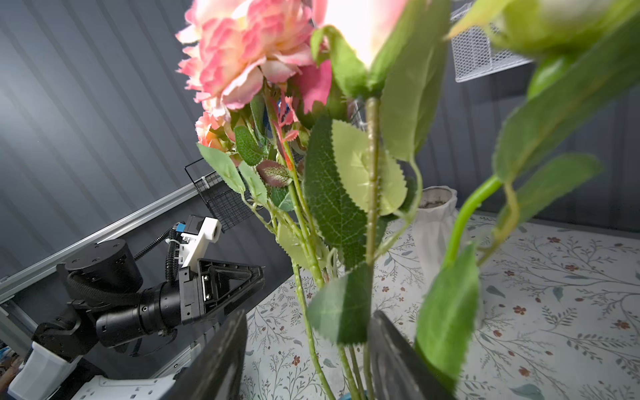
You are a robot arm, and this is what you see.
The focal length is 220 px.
Operator: If the stem @ (x=296, y=268) were turned to face the white vase @ (x=436, y=215), would it be facing to the left or right in the photo?
Robot: right
Operator: Approaching the stem @ (x=296, y=268) to sweep it over to the long leaf @ (x=530, y=135): come at it from the right or left, in camera terms?
Robot: left
Operator: Considering only the long leaf @ (x=530, y=135) and the white vase @ (x=436, y=215), is the long leaf @ (x=530, y=135) in the foreground or the background?
Robot: the foreground
Operator: If a depth map placed the white vase @ (x=436, y=215) at the distance where the long leaf @ (x=530, y=135) really is, would the mapped distance for the white vase @ (x=436, y=215) be too low or too high?
Robot: too low
